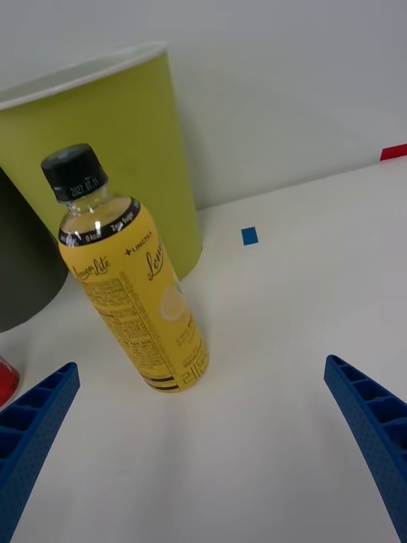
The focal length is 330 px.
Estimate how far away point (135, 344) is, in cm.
24.3
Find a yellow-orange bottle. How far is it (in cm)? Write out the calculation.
Pixel: (118, 255)
Edges: (82, 286), (165, 251)
Apparent size = sqrt((165 - 82)^2 + (286 - 251)^2) = 90 px
Actual size ≈ 5.8 cm
Depth = focal length * actual size / apparent size = 330 * 5.8 / 90 = 21.3 cm
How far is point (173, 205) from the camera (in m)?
0.35
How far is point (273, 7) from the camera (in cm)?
36.5
